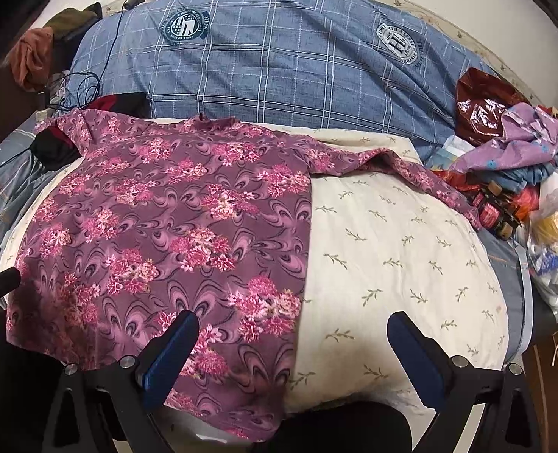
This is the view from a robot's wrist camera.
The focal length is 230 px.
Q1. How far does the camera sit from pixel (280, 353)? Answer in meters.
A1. around 0.177 meters

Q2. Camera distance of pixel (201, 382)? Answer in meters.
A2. around 0.164 meters

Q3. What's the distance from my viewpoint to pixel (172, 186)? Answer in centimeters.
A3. around 30.5 centimeters

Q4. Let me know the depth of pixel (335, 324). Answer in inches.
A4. around 7.8 inches

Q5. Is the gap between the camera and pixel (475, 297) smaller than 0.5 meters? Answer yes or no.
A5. yes

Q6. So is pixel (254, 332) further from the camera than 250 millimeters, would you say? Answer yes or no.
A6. no

